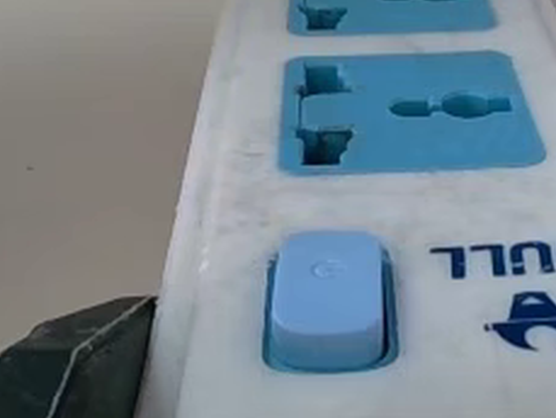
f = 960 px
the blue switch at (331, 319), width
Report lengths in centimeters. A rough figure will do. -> About 1 cm, judging by the image.
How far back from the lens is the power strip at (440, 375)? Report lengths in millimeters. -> I'd estimate 84 mm.
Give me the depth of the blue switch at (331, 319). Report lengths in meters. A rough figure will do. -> It's about 0.08 m away.
